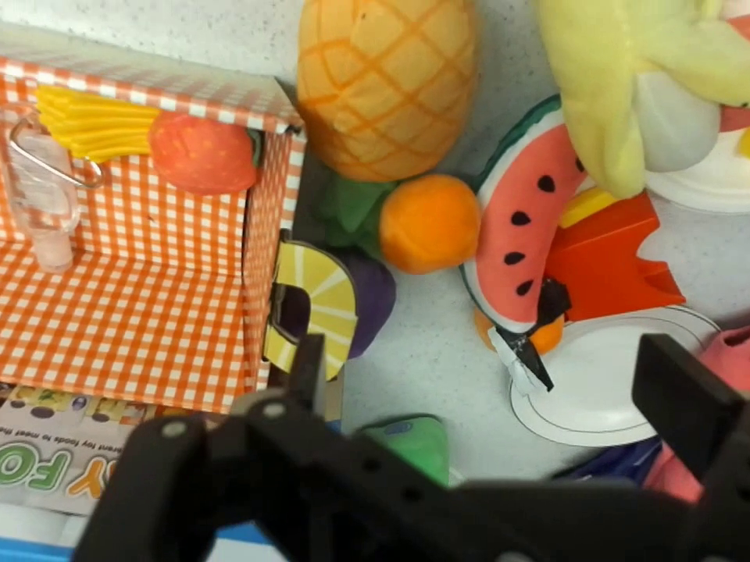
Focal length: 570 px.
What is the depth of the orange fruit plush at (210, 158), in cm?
26.4
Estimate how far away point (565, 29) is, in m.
0.227
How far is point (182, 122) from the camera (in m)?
0.271
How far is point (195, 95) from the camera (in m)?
0.217
